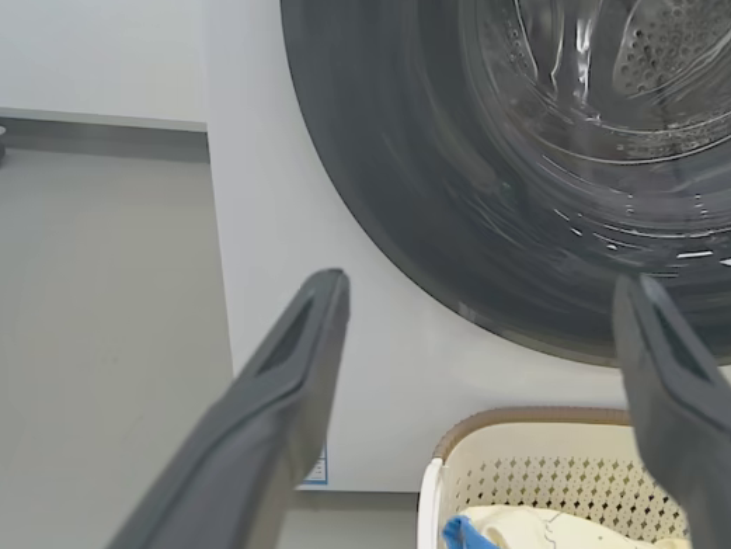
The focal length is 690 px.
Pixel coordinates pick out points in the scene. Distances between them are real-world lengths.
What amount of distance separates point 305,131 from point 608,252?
205 millimetres

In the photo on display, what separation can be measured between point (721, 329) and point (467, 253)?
18.1cm

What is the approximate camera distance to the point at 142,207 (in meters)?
1.03

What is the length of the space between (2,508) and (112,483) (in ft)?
0.28

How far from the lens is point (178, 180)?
1086 millimetres

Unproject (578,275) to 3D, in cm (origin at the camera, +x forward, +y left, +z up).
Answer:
(43.0, -13.6, -0.3)

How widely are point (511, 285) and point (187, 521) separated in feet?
1.23

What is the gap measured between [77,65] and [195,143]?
0.22 m

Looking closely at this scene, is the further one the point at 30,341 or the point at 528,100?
the point at 30,341

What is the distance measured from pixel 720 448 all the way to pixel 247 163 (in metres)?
0.39

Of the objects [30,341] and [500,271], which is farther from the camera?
[30,341]

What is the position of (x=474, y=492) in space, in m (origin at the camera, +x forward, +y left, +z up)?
(0.551, -0.087, -0.170)

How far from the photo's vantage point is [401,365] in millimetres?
521

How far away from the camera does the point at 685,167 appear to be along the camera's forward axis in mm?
443

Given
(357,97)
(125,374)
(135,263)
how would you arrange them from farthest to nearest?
(135,263), (125,374), (357,97)

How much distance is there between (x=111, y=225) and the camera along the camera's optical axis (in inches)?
38.99

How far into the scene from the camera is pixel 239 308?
49.8cm

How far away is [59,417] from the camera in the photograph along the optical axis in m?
0.73

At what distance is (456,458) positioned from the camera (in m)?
0.52

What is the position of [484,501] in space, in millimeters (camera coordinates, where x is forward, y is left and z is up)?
(562, -96, -181)

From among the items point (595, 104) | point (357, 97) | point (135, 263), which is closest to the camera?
point (357, 97)

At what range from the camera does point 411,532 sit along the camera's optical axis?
608 mm

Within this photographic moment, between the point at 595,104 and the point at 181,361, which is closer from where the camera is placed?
the point at 595,104
